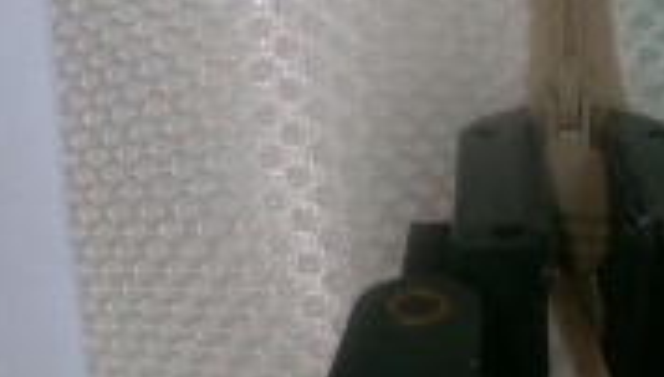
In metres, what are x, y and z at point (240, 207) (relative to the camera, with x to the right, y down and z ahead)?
(-0.013, 0.003, 0.131)

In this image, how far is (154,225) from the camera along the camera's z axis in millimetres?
132

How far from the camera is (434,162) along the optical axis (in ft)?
0.420

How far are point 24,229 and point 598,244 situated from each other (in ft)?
0.286

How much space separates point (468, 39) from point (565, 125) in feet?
0.066

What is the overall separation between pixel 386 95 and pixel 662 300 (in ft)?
0.214

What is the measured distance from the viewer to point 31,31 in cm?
13.5

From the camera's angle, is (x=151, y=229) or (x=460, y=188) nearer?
(x=460, y=188)

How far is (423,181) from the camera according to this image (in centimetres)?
12.8

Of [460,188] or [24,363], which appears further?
[24,363]

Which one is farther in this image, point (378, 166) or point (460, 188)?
point (378, 166)

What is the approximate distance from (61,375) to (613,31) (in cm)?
9.6

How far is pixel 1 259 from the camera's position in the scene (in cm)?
13.4

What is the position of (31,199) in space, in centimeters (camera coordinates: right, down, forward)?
(-4.5, 0.1, 13.4)

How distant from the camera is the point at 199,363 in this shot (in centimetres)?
13.2

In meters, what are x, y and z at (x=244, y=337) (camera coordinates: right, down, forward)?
(-0.013, 0.023, 0.131)

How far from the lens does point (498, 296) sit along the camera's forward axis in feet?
0.251

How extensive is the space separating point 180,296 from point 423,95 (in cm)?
4.9

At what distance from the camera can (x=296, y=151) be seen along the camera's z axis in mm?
130

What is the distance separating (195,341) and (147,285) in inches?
0.45

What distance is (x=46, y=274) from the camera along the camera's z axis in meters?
0.134
